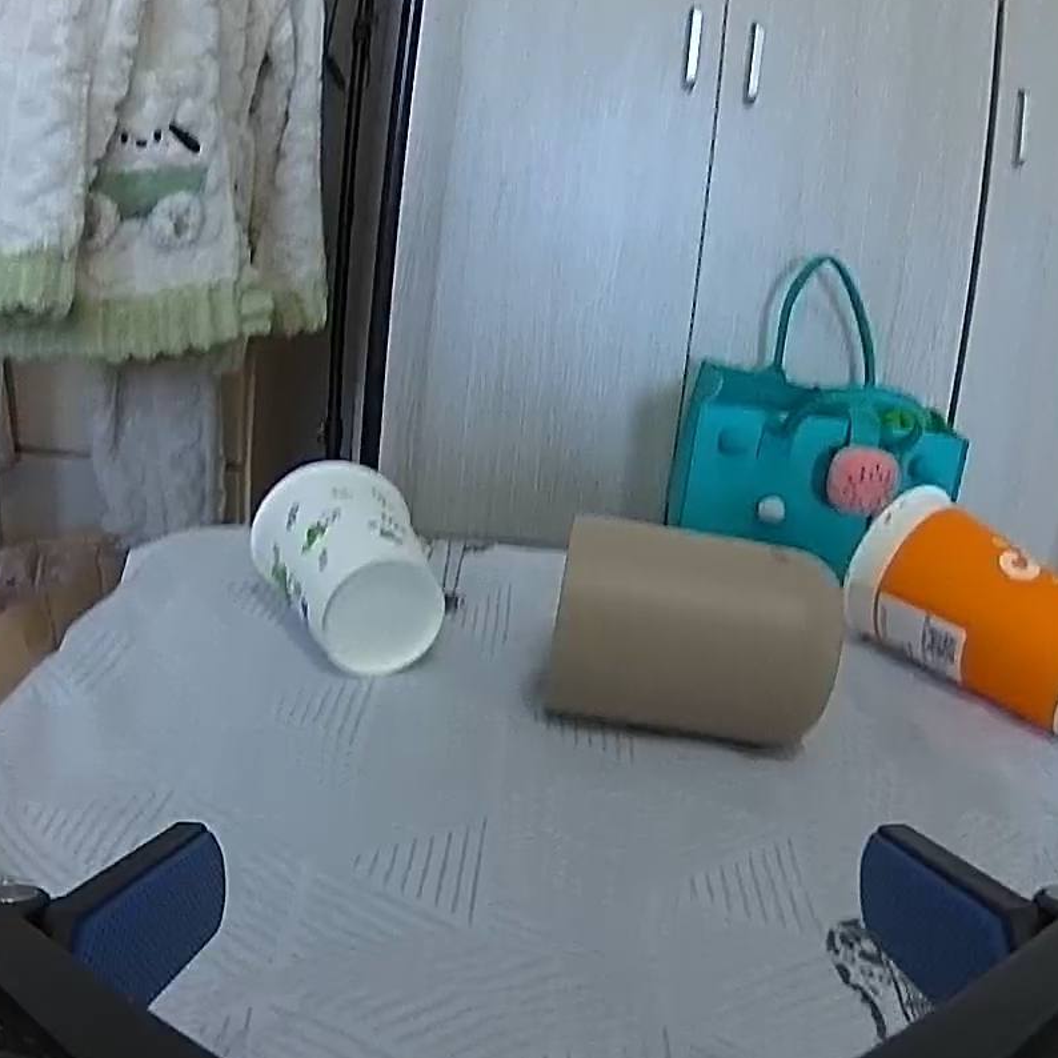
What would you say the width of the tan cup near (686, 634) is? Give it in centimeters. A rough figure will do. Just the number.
7

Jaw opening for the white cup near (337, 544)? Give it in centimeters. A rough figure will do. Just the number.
6

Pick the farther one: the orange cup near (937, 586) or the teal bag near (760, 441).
teal bag

